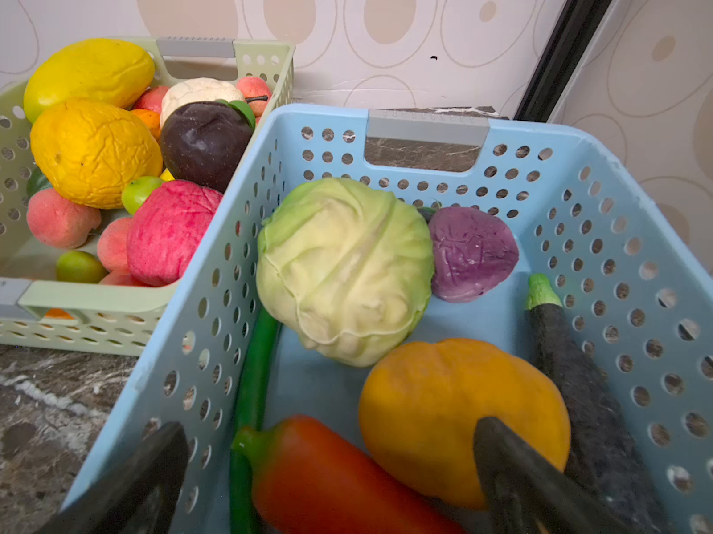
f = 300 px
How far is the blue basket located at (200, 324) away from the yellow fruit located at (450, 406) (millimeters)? Around 104 mm.
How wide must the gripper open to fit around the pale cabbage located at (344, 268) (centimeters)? Around 9.1 cm.
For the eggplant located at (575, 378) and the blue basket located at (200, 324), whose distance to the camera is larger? The eggplant.
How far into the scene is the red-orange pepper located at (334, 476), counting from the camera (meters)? Around 0.114 m.
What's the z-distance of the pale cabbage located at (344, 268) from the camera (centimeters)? Around 13.1 cm.
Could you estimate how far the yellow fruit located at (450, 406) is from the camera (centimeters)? Around 11.6 cm.
